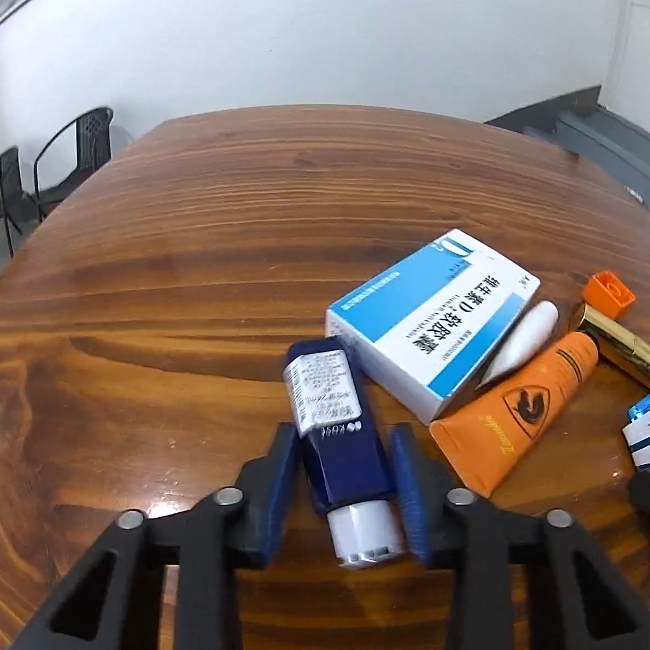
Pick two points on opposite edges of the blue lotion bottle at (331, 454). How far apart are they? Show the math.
Physical span ≈ 2.7 cm
Opposite edges: (303, 461), (381, 443)
Span in pixels = √((381 − 303)² + (461 − 443)²) = 80 px
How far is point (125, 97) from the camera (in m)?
1.173
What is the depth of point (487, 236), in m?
0.229
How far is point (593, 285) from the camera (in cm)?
17.6
